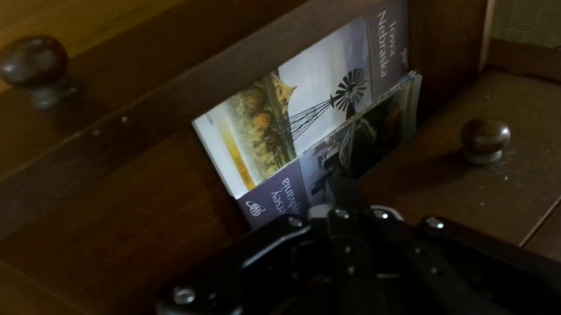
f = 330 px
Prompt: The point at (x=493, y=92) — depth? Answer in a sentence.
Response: Along the camera's viewing axis, the point at (x=493, y=92) is 0.265 m out.

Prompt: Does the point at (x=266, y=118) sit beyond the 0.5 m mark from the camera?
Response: no

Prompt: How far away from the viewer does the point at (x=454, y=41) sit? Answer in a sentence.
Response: The photo places the point at (x=454, y=41) at a depth of 0.282 m.

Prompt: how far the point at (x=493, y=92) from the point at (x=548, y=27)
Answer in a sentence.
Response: A string stretched from the point at (x=493, y=92) to the point at (x=548, y=27) would measure 0.380 m.

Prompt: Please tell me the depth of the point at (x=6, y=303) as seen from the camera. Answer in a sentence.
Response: The camera sees the point at (x=6, y=303) at a depth of 0.170 m.

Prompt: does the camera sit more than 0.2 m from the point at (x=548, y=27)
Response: yes

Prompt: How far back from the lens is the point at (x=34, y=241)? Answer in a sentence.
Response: Looking through the camera, the point at (x=34, y=241) is about 0.186 m away.

